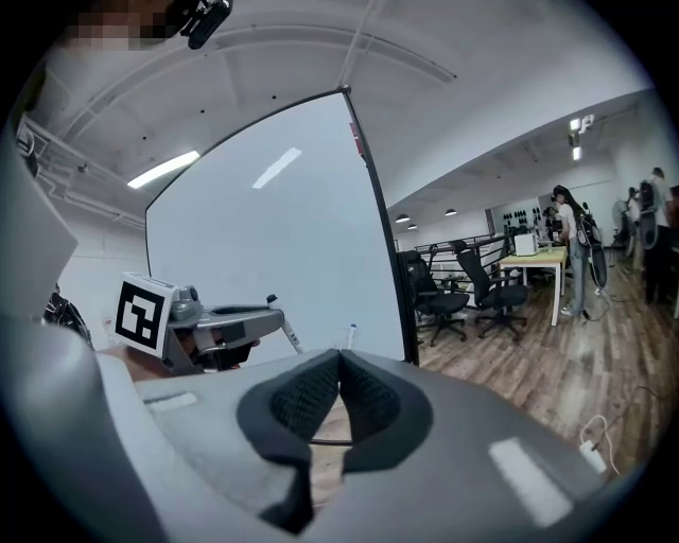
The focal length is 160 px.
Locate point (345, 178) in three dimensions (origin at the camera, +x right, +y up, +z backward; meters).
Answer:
(0.011, 0.246, -0.397)

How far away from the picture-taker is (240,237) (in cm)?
45.2

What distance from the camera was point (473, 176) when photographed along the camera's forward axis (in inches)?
120.87

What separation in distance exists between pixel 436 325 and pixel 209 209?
2434 mm

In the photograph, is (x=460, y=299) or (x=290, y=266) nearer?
(x=290, y=266)

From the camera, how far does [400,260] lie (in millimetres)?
391

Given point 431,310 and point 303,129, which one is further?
point 431,310

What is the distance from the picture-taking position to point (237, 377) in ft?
0.176

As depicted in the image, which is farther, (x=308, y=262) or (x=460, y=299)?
(x=460, y=299)

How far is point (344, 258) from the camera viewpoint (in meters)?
0.417

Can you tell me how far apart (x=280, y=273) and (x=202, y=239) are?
1.181 ft

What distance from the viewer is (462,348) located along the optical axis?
137.8cm

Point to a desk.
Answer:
(540, 260)

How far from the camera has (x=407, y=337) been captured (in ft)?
1.353

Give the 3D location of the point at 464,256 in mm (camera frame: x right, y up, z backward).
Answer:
(1466, 165, -1636)

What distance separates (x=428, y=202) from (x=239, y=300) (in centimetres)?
453.0

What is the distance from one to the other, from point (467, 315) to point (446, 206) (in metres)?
2.961

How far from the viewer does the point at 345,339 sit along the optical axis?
43.7cm
